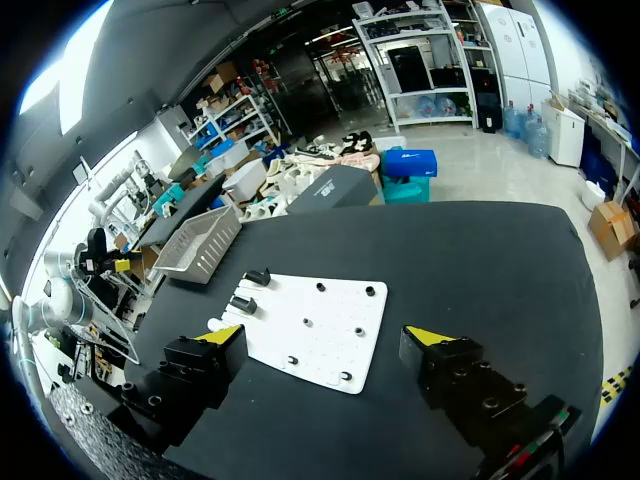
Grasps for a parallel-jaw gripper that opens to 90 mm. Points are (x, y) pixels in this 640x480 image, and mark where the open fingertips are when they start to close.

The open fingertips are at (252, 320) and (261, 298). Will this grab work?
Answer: Yes

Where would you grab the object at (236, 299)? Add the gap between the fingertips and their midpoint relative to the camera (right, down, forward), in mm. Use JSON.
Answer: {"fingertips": [[241, 319], [252, 295]], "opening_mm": 51, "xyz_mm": [-141, 102, 358]}

